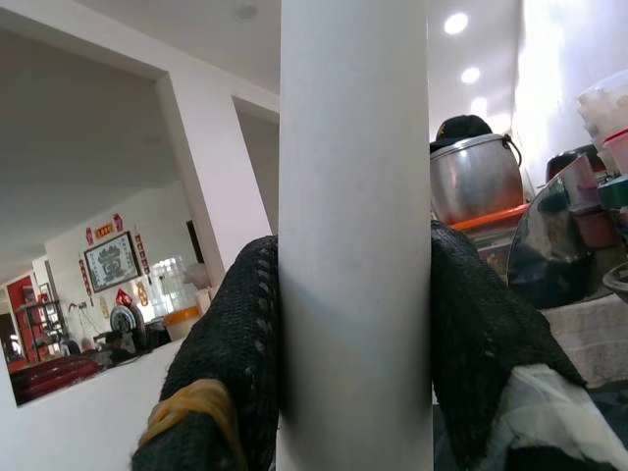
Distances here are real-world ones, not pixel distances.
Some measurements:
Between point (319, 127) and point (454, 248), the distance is 1.3 in.
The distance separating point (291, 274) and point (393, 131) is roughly 1.2 in.
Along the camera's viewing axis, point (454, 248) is 2.9 in out.
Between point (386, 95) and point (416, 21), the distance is 0.7 in.
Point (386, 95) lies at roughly 2.7 in from the camera.
